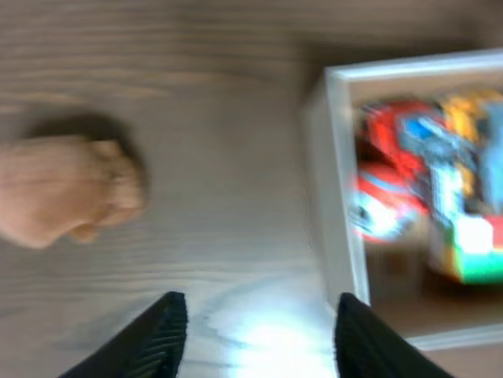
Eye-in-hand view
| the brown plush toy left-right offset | left by 13.2 centimeters |
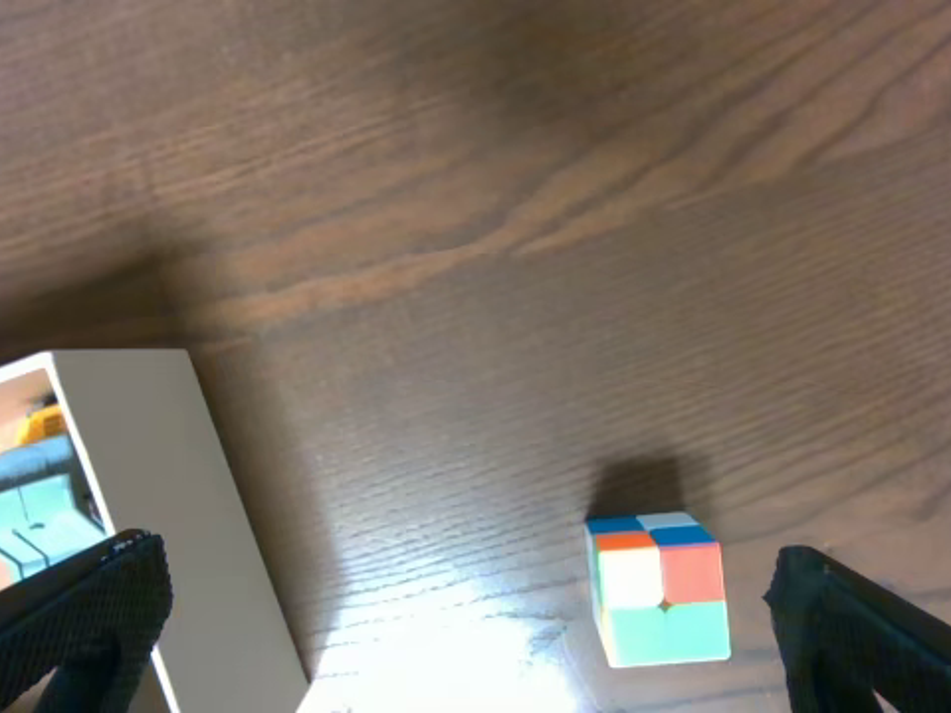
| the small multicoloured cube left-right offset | right by 7.9 centimeters |
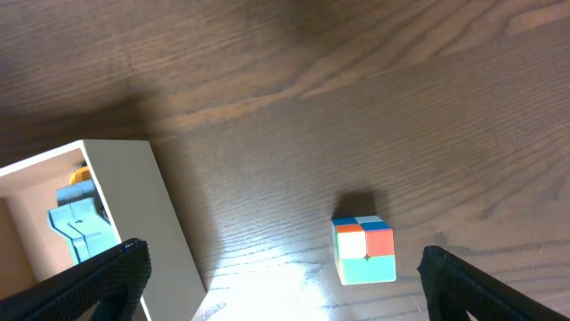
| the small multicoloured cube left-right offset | right by 7.2 centimeters |
